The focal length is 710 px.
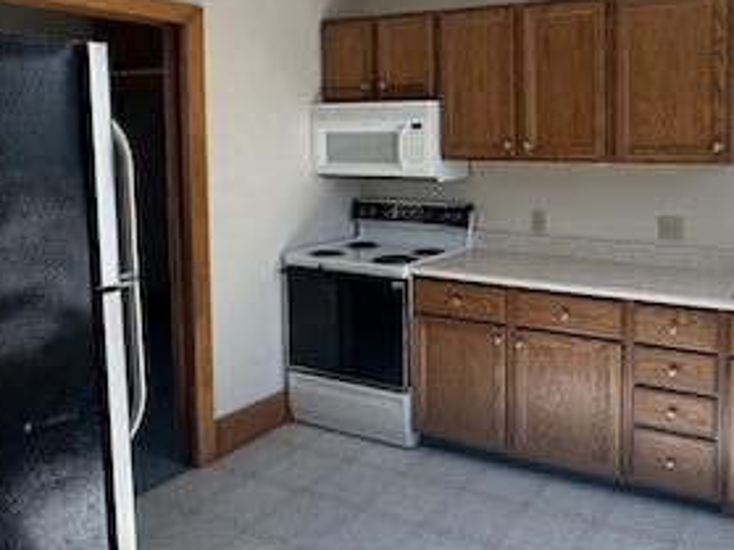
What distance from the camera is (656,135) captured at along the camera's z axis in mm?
2761

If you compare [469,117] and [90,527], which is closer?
[90,527]

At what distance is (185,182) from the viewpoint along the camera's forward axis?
333cm

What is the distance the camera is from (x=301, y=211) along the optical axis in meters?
3.88

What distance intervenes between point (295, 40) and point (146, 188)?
2646 mm

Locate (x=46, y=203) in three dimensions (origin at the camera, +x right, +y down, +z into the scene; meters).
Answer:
(-0.63, -0.16, 1.63)

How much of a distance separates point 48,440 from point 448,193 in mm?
2465

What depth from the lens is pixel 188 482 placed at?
3.41m

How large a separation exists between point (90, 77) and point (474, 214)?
7.74ft

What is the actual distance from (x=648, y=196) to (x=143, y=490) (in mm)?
2511

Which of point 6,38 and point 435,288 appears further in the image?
point 435,288

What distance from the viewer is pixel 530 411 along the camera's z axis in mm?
3094

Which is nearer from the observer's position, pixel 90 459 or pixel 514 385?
pixel 90 459

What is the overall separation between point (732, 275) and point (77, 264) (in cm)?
249

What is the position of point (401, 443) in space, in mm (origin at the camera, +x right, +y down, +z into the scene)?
(201, 766, 3513)

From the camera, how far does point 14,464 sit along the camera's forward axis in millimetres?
1672

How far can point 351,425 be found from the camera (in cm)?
369

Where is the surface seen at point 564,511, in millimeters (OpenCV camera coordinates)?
(794, 916, 2830)

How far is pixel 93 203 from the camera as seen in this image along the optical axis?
1707 mm

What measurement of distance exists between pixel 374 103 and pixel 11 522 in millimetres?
2437

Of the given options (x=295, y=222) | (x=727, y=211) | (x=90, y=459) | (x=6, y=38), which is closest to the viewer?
(x=6, y=38)

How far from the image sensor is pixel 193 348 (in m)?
3.47

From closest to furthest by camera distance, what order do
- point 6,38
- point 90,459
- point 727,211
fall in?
point 6,38 → point 90,459 → point 727,211
